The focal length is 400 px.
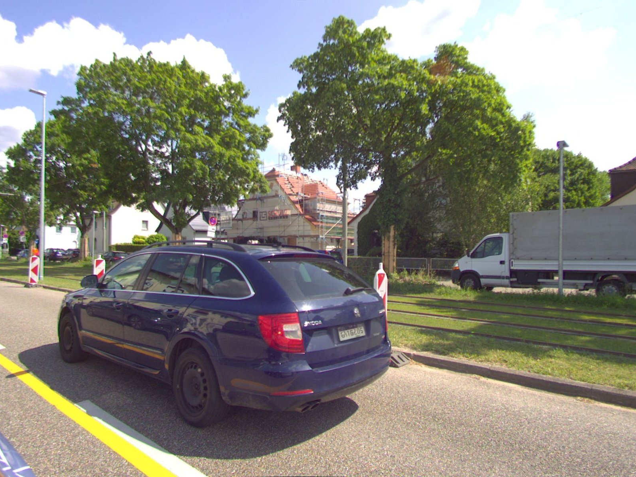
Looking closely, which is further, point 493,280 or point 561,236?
point 493,280

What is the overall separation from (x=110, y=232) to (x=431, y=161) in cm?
5437

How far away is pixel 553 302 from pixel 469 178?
516 cm

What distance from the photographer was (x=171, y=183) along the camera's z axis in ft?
78.4

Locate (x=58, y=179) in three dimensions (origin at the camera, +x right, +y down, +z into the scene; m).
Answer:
(-25.99, -5.79, 38.77)

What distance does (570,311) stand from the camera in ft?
33.1

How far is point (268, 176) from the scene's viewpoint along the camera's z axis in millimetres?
42205

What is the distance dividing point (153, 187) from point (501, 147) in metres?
21.2

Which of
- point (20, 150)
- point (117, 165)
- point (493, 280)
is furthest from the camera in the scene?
point (20, 150)

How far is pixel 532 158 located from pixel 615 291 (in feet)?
16.8

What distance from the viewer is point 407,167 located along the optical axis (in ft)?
64.6

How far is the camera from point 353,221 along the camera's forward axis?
34430mm

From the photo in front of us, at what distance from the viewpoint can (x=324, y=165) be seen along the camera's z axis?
777 inches

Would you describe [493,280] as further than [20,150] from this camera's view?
No

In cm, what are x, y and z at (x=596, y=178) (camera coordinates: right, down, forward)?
(2758, -580, 4038)

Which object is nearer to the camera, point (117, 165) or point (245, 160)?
point (117, 165)

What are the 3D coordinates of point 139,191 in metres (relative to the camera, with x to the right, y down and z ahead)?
(-11.88, -3.06, 25.97)

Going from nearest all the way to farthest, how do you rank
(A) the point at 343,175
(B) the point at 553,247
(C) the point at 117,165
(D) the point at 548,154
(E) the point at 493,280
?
(B) the point at 553,247
(E) the point at 493,280
(A) the point at 343,175
(C) the point at 117,165
(D) the point at 548,154

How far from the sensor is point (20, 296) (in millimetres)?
12454

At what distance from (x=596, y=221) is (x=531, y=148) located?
10.5 feet

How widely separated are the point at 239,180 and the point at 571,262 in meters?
23.4

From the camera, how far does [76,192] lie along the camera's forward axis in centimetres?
3507

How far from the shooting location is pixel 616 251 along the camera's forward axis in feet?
39.2
